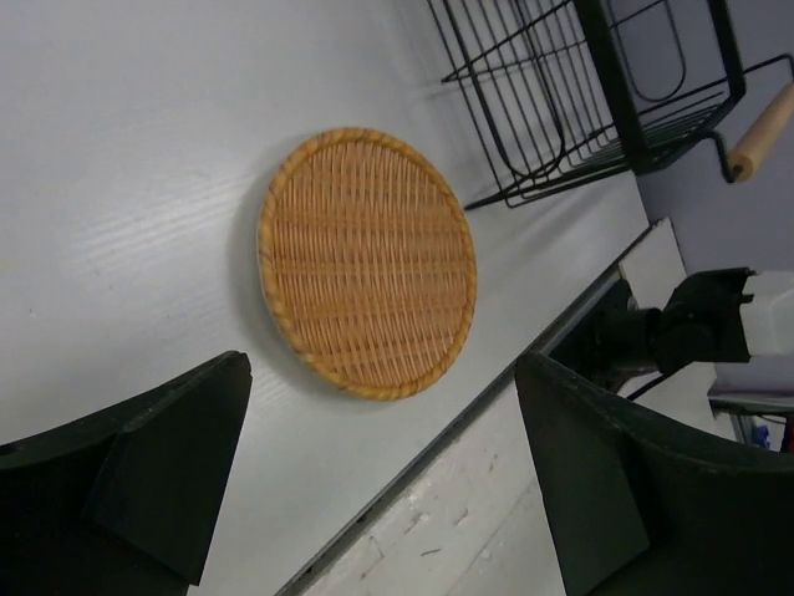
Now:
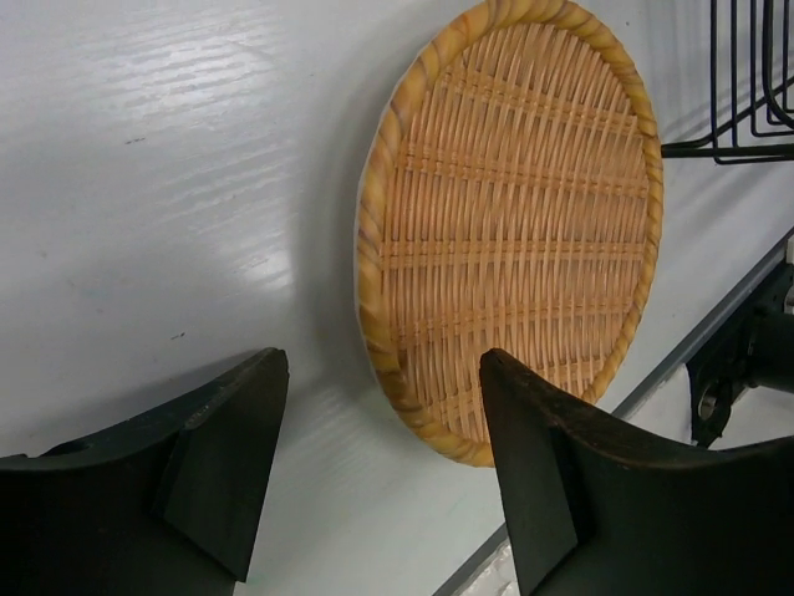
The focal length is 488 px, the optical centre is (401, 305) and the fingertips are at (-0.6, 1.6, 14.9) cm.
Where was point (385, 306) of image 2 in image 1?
[281, 294]
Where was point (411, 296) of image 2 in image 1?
[298, 291]
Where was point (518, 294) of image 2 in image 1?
[378, 295]
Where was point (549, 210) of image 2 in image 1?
[390, 244]
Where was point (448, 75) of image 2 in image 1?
[301, 172]
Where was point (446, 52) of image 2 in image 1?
[295, 161]
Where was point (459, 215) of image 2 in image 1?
[325, 247]
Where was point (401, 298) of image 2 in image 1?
[292, 291]
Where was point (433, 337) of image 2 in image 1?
[318, 317]
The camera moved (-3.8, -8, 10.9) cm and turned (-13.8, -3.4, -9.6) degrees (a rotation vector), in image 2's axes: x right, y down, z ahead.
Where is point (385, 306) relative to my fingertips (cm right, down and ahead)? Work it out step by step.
Match in image 1: (281, 294)
Lens distortion: small
With the camera's turn undone = (281, 294) rotated by (13.8, 3.4, 9.6) degrees = (321, 156)
Disparity in y = 156 - 306 = -150 px
Pixels from centre = 156 - 305 = -149 px
Depth = (focal length × move down - pixels from centre × move ahead) / disparity = (488 × (-8) - (-149) × 10.9) / (-150) = (-3904 - (-1624.1)) / (-150) = -2279.9 / (-150) = 15.2 cm
Right of the camera = (x - centre x) × depth / focal length = (385 - 401) × 15.2 / 488 = -0.5 cm
Down from the camera = (y - centre y) × depth / focal length = (306 - 305) × 15.2 / 488 = 0.0 cm
Offset = (right, down, depth) - fingertips = (-0.5, 0.0, 15.2) - (-0.6, 1.6, 14.9) = (0.1, -1.6, 0.3) cm
Would closing now pinch that exact spot? maybe
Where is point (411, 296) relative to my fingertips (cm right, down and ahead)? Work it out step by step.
Match in image 1: (298, 291)
Lens distortion: small
With the camera's turn undone = (298, 291) rotated by (13.8, 3.4, 9.6) degrees = (338, 156)
Disparity in y = 156 - 296 = -140 px
Pixels from centre = 156 - 305 = -149 px
Depth = (focal length × move down - pixels from centre × move ahead) / disparity = (488 × (-8) - (-149) × 10.9) / (-140) = (-3904 - (-1624.1)) / (-140) = -2279.9 / (-140) = 16.3 cm
Right of the camera = (x - centre x) × depth / focal length = (411 - 401) × 16.3 / 488 = 0.3 cm
Down from the camera = (y - centre y) × depth / focal length = (296 - 305) × 16.3 / 488 = -0.3 cm
Offset = (right, down, depth) - fingertips = (0.3, -0.3, 16.3) - (-0.6, 1.6, 14.9) = (0.9, -1.9, 1.4) cm
Would closing now pinch that exact spot? no
